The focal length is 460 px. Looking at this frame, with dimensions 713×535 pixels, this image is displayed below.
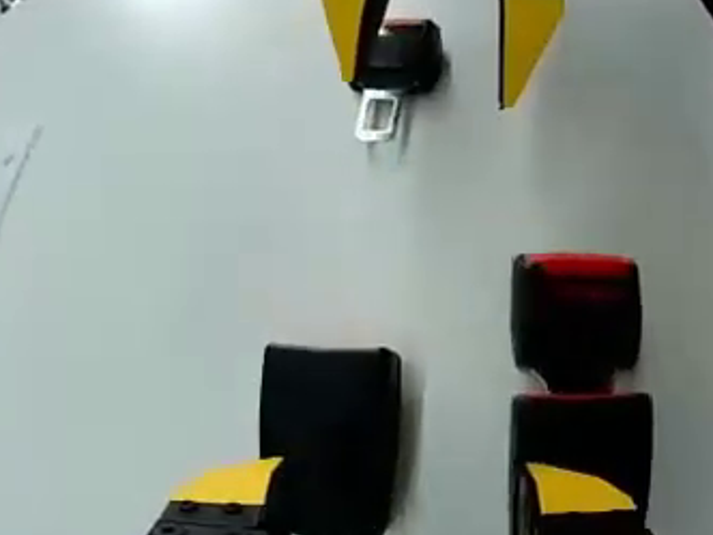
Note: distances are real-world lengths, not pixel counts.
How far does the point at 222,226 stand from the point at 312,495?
0.140m

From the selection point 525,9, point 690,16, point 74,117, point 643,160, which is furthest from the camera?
point 74,117

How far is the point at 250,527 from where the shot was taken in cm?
7.8

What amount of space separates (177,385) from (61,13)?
1.756 feet

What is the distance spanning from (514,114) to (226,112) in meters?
0.168

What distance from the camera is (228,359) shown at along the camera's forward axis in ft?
0.654

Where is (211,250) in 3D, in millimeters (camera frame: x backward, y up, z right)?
(-224, 8, -74)

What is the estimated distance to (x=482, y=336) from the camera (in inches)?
7.02

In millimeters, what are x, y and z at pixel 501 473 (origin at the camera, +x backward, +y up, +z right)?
(-156, -80, 54)

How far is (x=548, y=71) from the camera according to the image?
0.221 m

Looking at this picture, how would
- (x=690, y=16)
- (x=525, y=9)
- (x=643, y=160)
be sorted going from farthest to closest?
1. (x=690, y=16)
2. (x=643, y=160)
3. (x=525, y=9)

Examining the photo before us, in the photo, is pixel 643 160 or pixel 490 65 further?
pixel 490 65

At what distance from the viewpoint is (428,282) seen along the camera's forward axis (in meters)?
0.192

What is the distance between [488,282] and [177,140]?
203mm

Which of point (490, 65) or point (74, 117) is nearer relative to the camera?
point (490, 65)

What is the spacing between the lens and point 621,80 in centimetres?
20.9

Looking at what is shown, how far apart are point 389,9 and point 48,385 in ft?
1.046

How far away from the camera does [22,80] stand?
37.9 cm

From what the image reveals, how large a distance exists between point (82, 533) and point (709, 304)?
32.9 cm

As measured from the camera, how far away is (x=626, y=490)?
4.56 inches

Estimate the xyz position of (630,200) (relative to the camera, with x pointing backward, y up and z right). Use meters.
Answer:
(-0.184, 0.030, 0.127)

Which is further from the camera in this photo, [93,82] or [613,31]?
[93,82]

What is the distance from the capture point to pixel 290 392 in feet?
0.518
